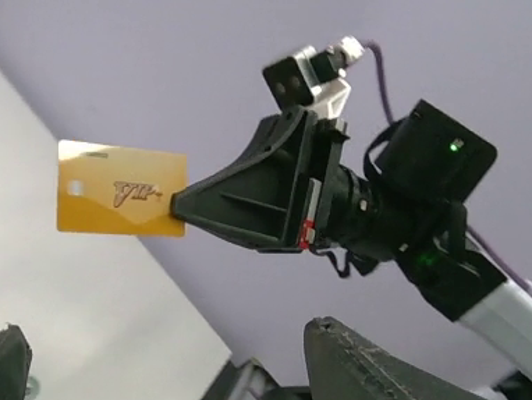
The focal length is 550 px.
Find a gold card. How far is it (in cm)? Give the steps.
Pixel: (113, 190)
Endpoints: (57, 185), (175, 191)
Size in the image = √((175 − 57)² + (191 − 185)²) = 118 px
Real size ≈ 7.5 cm
Distance = focal length × real size / size in the image = 550 × 7.5 / 118 = 35.0 cm
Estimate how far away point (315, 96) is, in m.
0.407
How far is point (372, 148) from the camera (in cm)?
44.9
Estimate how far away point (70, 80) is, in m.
0.902
